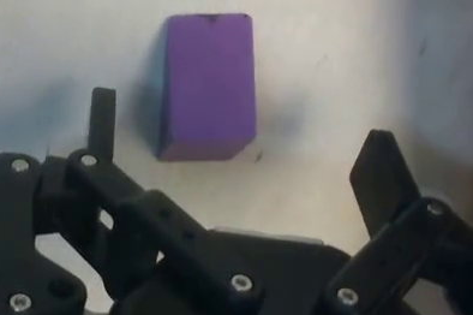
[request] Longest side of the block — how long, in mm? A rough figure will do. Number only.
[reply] 52
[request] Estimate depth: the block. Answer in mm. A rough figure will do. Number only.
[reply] 248
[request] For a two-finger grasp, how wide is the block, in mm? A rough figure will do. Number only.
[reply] 31
